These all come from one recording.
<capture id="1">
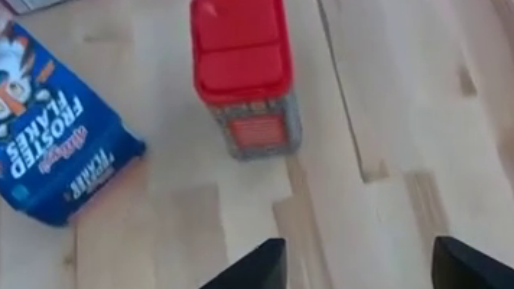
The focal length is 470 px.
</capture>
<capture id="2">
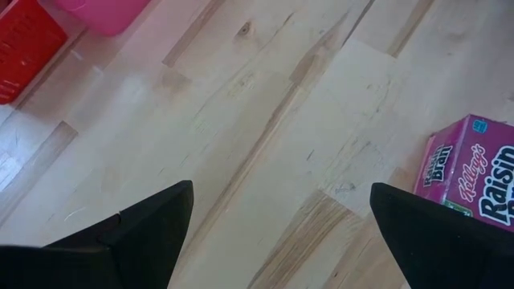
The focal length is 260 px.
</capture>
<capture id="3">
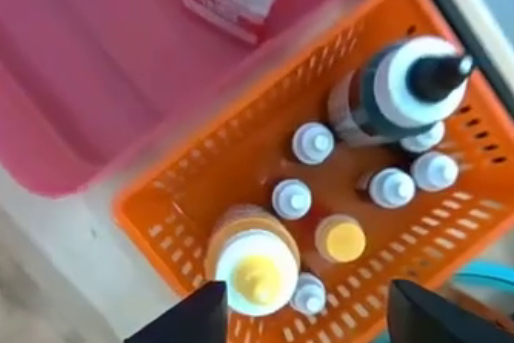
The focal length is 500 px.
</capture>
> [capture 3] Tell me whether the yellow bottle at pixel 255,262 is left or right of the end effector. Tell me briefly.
From what I can see, left.
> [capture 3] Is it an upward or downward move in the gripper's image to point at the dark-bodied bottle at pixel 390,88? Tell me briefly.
The answer is up.
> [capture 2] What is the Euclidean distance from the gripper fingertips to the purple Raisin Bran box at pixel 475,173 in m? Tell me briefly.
The fingertips are 0.127 meters from the purple Raisin Bran box at pixel 475,173.
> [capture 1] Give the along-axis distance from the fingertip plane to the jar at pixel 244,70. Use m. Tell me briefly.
Close to 0.131 meters.
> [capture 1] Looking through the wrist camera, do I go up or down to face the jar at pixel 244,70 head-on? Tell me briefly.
Up from the camera's view.
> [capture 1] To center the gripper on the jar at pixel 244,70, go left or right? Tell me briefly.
Left, as far as I can tell.
